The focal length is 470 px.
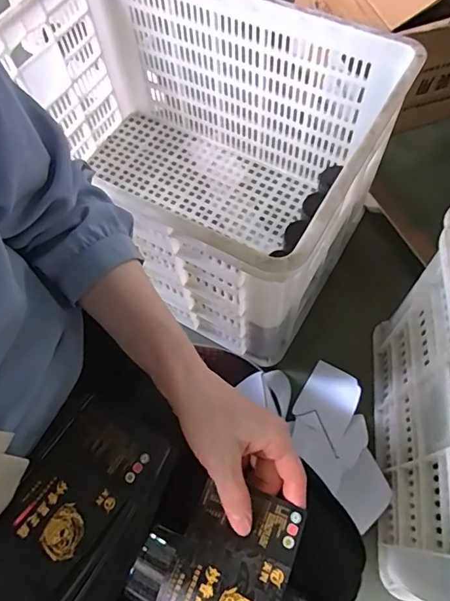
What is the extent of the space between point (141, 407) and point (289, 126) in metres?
0.64

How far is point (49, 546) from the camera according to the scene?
1.262 ft

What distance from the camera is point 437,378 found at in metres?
0.57

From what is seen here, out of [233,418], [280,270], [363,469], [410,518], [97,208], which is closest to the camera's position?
[233,418]

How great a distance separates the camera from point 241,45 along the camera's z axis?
775 mm

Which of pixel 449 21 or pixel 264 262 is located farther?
pixel 449 21

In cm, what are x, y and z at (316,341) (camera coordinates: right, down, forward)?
(16.3, 7.2, 84.2)

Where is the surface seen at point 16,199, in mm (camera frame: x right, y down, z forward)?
(-162, -79, 359)

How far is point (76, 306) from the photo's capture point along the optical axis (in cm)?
45.8

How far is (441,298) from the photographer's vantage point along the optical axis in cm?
55.3

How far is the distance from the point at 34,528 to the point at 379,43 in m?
0.71

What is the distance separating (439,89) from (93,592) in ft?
3.23

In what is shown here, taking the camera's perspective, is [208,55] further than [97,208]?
Yes

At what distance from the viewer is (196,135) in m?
1.02

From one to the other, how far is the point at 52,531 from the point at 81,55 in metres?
0.83

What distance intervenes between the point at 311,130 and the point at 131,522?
0.71 m

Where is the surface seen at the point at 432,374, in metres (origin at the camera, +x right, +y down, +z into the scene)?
(0.255, 0.091, 0.590)

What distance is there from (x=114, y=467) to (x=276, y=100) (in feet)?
2.27

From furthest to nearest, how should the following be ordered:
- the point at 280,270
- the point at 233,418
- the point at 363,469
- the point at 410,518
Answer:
the point at 363,469 > the point at 410,518 > the point at 280,270 > the point at 233,418

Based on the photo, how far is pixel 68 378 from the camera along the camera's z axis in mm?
445

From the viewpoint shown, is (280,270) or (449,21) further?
(449,21)

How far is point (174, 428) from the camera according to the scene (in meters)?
0.43

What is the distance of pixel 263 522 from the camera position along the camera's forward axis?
38.6cm
